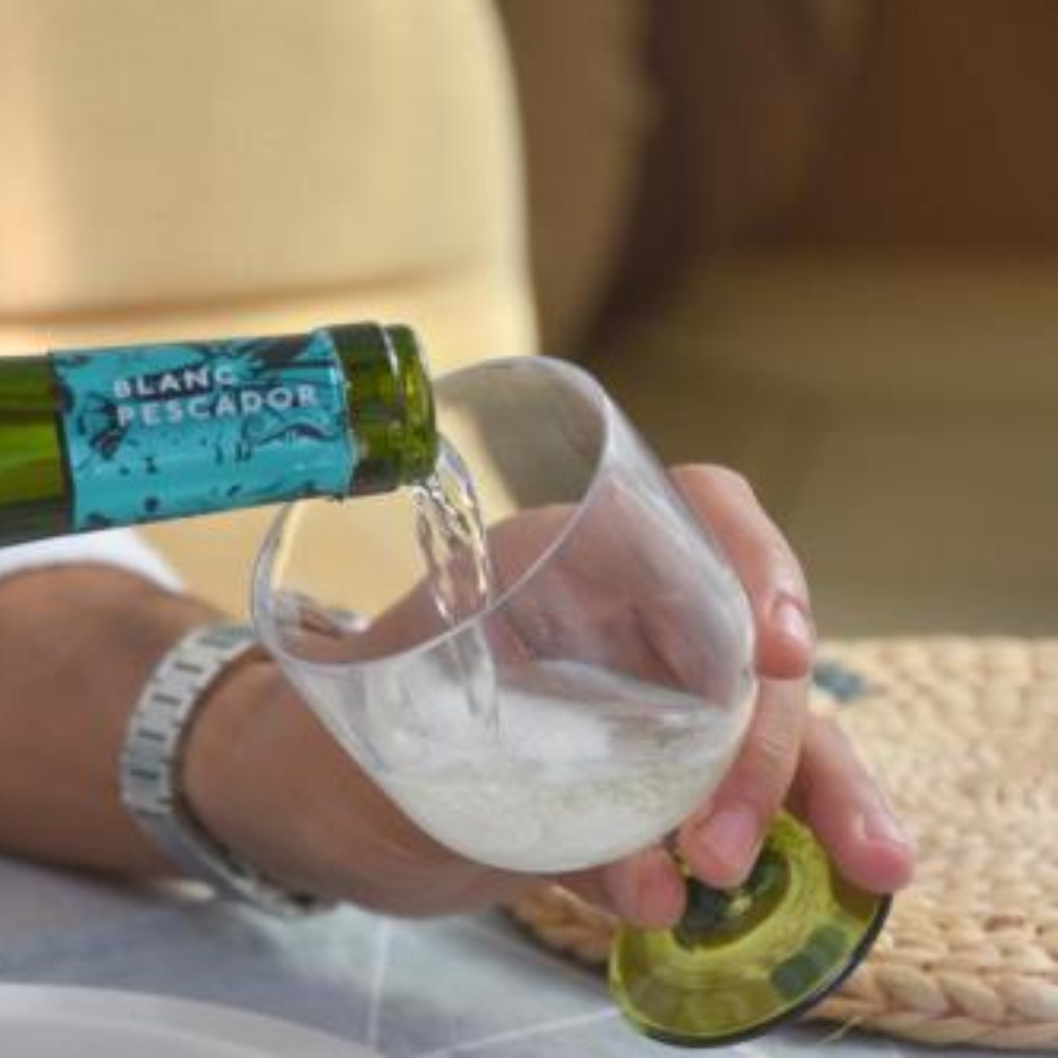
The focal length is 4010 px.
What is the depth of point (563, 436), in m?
0.782
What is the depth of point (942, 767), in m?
0.955
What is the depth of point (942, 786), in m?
0.944
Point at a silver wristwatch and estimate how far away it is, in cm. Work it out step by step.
Position in the image: (166, 773)
Edges: (163, 659), (223, 894)
Span in the image = √((223 - 163)² + (894 - 659)²) = 243 px
True span ≈ 5.5 cm
Depth = focal length · true span / span in the image = 4010 · 5.5 / 243 = 90.8 cm
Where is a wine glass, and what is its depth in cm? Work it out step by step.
Position in the image: (557, 684)
Edges: (436, 386), (792, 1015)
Span in the image = √((792 - 436)² + (1015 - 386)²) = 723 px
True span ≈ 13.5 cm
Depth = focal length · true span / span in the image = 4010 · 13.5 / 723 = 74.9 cm
